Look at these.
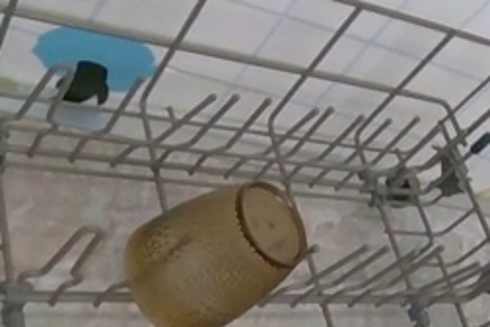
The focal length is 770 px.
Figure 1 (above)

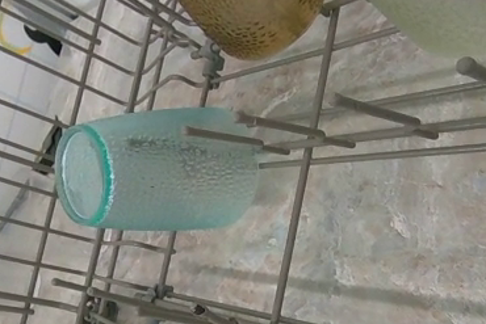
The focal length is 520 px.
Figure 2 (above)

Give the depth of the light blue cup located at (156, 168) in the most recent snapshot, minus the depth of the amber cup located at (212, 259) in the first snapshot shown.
-10.4 cm.
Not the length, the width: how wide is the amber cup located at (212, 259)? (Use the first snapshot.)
6.3 cm.
